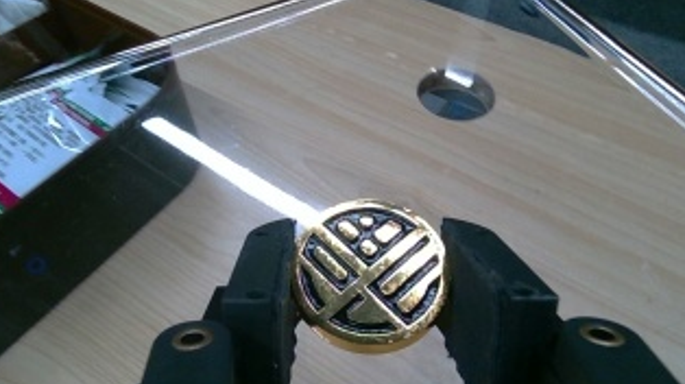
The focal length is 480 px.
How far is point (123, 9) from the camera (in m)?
0.372
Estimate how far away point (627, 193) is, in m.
0.260
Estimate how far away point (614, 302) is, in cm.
22.4
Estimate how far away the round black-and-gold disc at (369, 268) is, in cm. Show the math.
True span ≈ 3.1 cm
Edges: (369, 201), (369, 352)
Span in pixels = 352 - 201 = 151 px
Distance = focal length * true span / span in pixels = 480 * 3.1 / 151 = 9.9 cm
